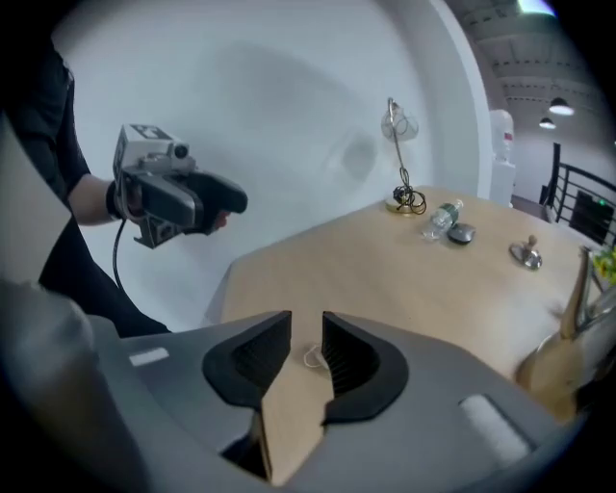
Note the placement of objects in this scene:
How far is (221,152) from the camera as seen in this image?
0.358 m

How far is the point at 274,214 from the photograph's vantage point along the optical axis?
491 millimetres

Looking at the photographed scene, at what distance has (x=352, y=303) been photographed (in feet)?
0.766

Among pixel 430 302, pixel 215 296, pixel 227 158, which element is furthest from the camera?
pixel 215 296

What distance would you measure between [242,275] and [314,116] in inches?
22.23

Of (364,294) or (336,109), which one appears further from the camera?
(336,109)

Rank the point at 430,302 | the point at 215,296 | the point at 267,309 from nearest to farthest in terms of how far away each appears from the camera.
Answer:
the point at 430,302 → the point at 267,309 → the point at 215,296

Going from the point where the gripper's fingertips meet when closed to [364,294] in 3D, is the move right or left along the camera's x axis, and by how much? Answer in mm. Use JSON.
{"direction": "right", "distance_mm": 107}

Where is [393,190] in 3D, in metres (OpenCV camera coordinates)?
(0.405, -0.247, 0.618)

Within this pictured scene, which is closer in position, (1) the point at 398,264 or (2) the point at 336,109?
(1) the point at 398,264

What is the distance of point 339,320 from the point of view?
0.296ft

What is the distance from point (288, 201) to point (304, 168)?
0.412 feet

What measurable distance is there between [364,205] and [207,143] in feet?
2.027

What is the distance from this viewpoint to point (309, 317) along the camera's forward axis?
0.233 m

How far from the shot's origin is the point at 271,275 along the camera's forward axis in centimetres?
36.1

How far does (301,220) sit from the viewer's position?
534mm

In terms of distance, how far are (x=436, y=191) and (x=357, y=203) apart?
0.431 meters

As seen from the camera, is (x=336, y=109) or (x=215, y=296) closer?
(x=336, y=109)

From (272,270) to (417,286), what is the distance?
33.4 cm

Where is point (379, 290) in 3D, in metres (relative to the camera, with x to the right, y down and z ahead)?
(0.128, 0.087, 0.239)

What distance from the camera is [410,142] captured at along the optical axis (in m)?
0.553

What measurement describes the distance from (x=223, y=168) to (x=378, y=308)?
526 millimetres

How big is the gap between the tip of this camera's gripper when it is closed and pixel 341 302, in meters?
0.160

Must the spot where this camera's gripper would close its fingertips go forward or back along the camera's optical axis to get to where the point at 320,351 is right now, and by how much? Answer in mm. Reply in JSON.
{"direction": "forward", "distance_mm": 69}

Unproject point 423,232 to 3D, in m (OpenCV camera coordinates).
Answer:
(0.299, -0.024, 0.318)

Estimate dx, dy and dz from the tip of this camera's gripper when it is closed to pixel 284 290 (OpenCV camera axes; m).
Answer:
(-0.046, 0.053, 0.200)

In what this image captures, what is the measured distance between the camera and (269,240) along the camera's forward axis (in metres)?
0.520
